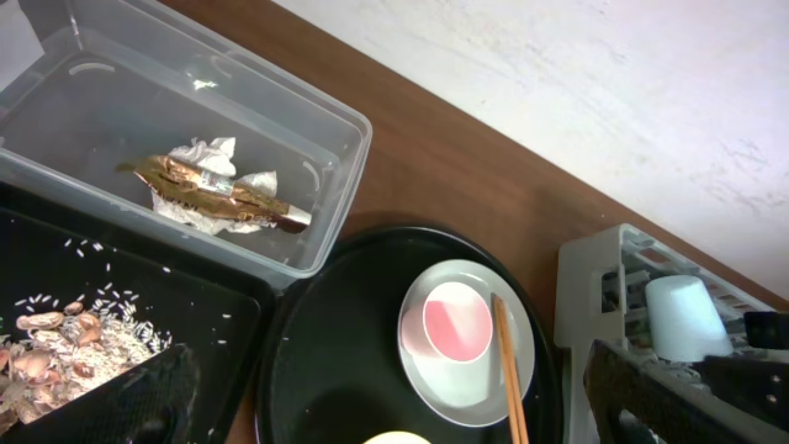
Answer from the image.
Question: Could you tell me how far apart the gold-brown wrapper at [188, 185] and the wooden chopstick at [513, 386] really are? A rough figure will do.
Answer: approximately 41 centimeters

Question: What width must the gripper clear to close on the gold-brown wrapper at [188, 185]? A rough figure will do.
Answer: approximately 4 centimeters

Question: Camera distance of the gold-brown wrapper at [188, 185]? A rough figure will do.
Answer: approximately 36 centimeters

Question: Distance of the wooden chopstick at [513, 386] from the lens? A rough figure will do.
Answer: approximately 46 centimeters

